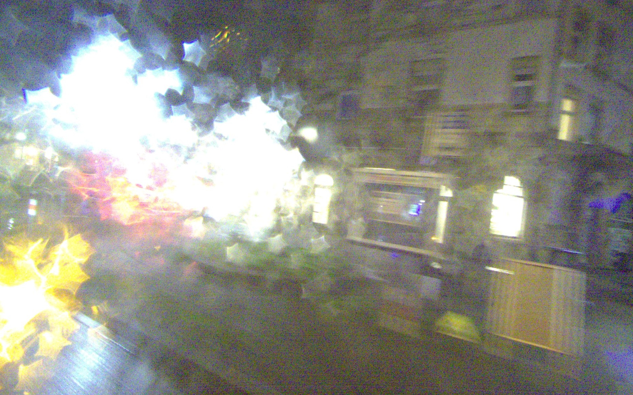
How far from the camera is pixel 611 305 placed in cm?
715

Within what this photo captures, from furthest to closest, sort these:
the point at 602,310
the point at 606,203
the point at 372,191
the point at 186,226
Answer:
the point at 606,203, the point at 186,226, the point at 602,310, the point at 372,191

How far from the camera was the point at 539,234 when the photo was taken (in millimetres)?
14058

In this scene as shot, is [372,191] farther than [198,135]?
No

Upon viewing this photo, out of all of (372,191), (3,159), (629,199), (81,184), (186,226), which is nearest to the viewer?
(372,191)

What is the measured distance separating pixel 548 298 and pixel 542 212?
12.7m

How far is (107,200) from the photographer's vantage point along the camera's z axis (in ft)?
28.5

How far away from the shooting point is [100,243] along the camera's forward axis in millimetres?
7195

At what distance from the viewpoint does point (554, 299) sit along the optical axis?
3563 millimetres

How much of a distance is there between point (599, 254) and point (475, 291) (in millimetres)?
14451

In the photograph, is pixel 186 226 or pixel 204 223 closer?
pixel 186 226

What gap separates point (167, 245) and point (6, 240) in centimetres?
289

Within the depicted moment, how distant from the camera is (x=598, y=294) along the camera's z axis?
26.7 ft

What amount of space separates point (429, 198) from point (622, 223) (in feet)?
69.2

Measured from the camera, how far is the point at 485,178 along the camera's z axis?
1239 centimetres

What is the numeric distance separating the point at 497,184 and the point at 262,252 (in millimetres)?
9762

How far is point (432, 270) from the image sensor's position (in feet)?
14.8

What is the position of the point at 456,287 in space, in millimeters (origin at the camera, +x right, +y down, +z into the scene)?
(3054, 1720, 7171)

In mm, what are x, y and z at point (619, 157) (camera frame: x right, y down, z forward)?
(15325, -2383, 16511)

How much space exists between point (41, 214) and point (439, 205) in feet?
24.4

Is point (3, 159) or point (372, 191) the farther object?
point (3, 159)

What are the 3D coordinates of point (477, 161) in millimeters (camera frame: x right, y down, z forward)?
(6094, -1636, 12417)

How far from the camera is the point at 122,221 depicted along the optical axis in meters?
11.1
